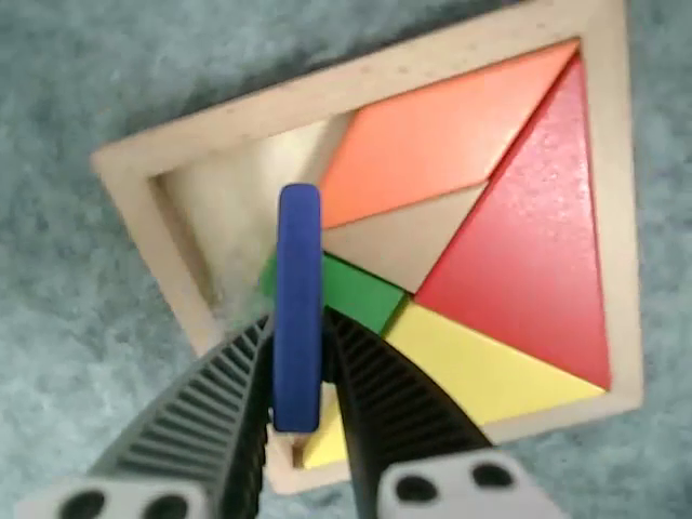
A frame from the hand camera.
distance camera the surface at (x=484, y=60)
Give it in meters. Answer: 0.117 meters
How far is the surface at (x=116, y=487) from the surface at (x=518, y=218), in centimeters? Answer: 11.4 centimeters
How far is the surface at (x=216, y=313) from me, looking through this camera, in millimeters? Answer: 151 millimeters
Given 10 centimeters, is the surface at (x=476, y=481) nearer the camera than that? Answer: Yes
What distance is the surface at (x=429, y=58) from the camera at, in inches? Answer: 4.6 inches
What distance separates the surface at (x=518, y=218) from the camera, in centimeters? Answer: 13.7 centimeters
